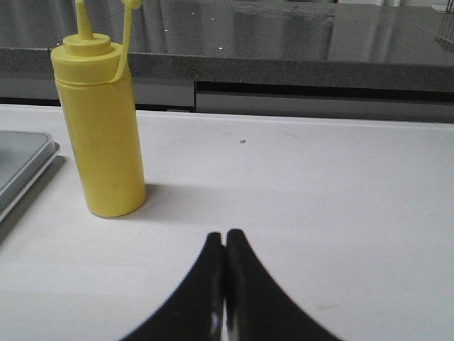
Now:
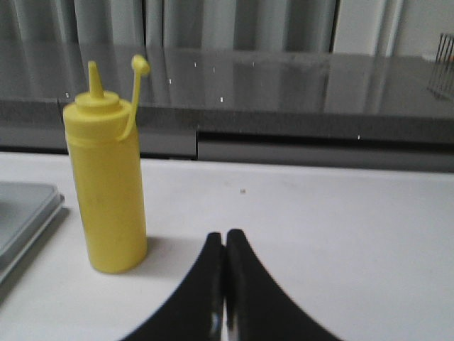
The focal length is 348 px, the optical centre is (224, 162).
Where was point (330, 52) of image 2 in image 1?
[335, 2]
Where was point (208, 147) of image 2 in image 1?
[207, 98]
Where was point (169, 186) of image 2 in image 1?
[167, 137]
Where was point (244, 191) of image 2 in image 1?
[244, 141]
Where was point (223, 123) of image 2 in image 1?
[223, 72]
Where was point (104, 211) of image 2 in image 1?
[100, 155]
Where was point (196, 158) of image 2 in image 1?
[195, 109]
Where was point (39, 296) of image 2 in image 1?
[37, 240]
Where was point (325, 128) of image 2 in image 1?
[329, 77]
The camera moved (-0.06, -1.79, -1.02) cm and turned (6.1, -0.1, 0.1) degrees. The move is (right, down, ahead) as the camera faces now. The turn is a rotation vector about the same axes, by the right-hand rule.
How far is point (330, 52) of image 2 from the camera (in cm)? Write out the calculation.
In image 1: (335, 2)
Lens distortion: small
With the camera's turn undone = (335, 2) rotated by (-6.1, 0.1, -0.1) degrees = (331, 45)
Parallax in y = 45 − 52 = -7 px, too small to triangulate
Depth by eye ≈ 108.2 cm
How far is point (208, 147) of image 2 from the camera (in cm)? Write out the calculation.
In image 1: (207, 98)
Lens distortion: small
With the camera's turn undone = (207, 98) rotated by (-6.1, 0.1, -0.1) degrees = (208, 136)
Parallax in y = 136 − 147 = -11 px
Pixels from centre = 136 − 162 = -26 px
Depth = (focal length × move down − pixels from centre × move ahead) / parallax = (348 × (-1.79) − (-26) × (-1.02)) / (-11) = (-622.92 − 26.52) / (-11) = -649.44 / (-11) = 59.0 cm
